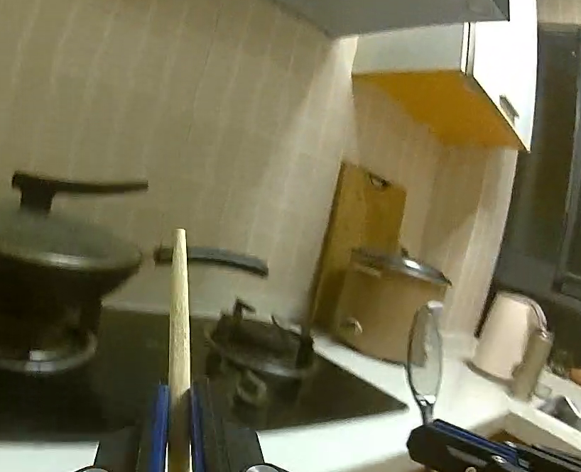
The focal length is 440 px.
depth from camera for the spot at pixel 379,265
982 mm
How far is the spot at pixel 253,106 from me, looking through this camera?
981 mm
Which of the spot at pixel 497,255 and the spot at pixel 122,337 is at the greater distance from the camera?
The spot at pixel 497,255
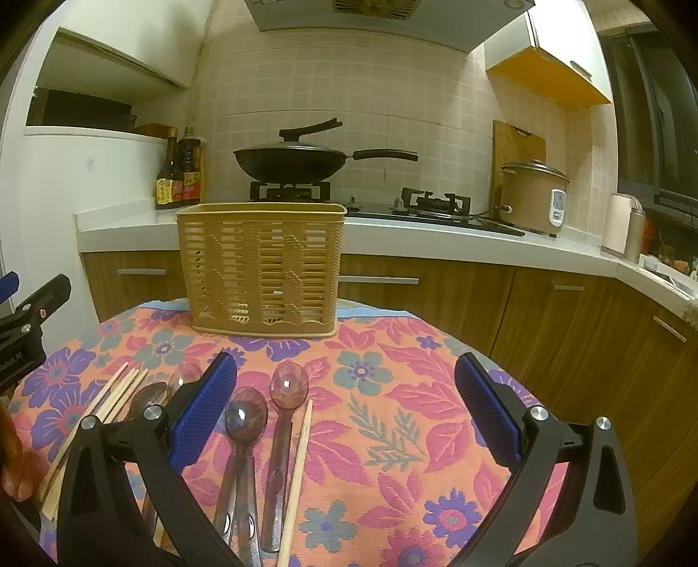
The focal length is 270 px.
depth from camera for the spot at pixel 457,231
453 mm
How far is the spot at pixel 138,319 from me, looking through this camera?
289 mm
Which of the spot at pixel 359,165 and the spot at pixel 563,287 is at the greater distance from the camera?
The spot at pixel 359,165
